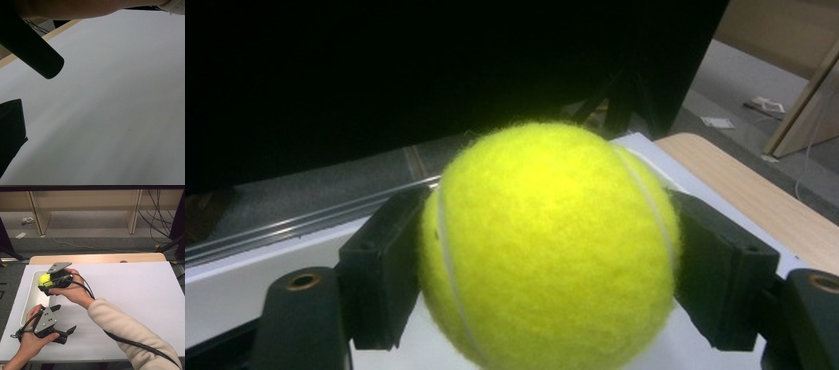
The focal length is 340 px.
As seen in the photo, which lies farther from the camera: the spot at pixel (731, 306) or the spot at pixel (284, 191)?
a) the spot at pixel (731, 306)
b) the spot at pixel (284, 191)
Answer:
b)
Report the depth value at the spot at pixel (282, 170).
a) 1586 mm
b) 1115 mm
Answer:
b)
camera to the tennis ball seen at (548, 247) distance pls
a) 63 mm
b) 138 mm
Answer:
a)
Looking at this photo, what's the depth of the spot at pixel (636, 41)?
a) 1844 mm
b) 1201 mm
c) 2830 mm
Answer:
b)
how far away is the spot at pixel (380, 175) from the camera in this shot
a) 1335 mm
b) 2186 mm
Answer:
a)
